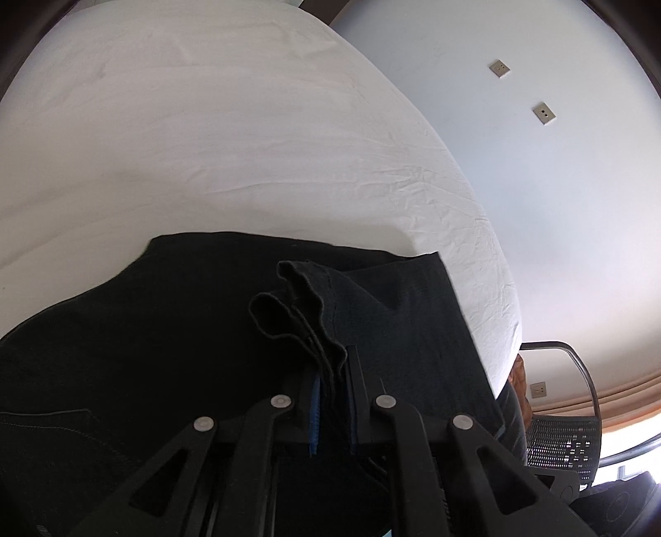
[request] Estimate the camera's range to the spot at <469, 97>. Measure in cm.
[reply] Around 87.8cm
[request] How far does the spot at <165, 296> lie from the point of view of this shot, in cm?
[reply] Around 12.7cm
[request] Give the depth of the spot at <462, 129> relative to the camera. Measure in cm.
[reply] Around 99.3cm
